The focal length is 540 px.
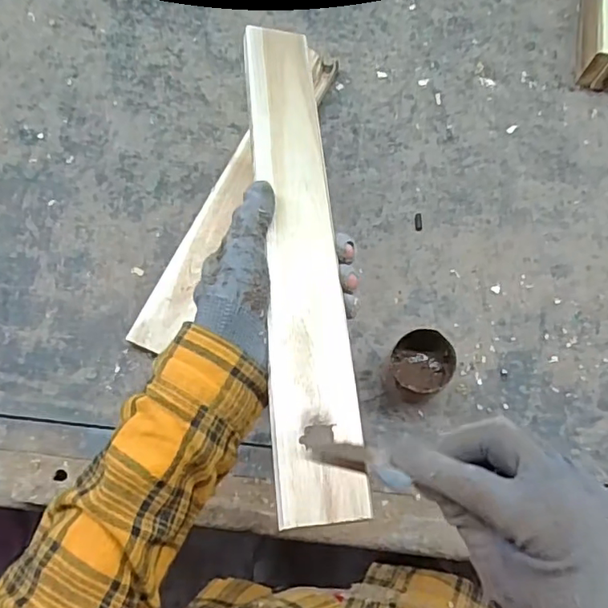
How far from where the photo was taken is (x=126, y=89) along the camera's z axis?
585 mm

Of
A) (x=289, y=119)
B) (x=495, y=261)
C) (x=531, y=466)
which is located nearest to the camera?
(x=531, y=466)

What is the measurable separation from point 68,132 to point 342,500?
1.560 ft

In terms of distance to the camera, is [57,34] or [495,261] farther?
[57,34]

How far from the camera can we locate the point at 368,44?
61.4 cm

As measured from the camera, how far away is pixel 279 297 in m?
0.328

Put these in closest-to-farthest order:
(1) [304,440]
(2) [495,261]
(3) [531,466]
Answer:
1. (3) [531,466]
2. (1) [304,440]
3. (2) [495,261]

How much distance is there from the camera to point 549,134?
587mm

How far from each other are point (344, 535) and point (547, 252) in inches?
13.04

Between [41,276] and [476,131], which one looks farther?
[476,131]

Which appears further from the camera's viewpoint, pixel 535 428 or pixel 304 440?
pixel 535 428

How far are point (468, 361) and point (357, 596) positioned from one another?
8.94 inches

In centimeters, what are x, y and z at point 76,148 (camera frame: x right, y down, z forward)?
(-23.4, -16.0, 56.1)

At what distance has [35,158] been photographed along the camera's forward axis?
0.553 meters

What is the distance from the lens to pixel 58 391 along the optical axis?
0.485 meters

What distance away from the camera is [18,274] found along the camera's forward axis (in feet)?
1.690

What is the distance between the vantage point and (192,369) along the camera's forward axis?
0.961ft

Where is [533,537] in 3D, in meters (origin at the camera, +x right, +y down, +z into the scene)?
(0.104, 0.106, 0.247)

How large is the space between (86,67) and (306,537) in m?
0.526

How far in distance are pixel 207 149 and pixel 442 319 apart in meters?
0.295

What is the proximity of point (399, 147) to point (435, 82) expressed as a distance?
9.6 centimetres

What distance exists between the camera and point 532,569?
0.251m

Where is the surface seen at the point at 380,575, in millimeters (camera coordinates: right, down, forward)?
(63, 225, 451)
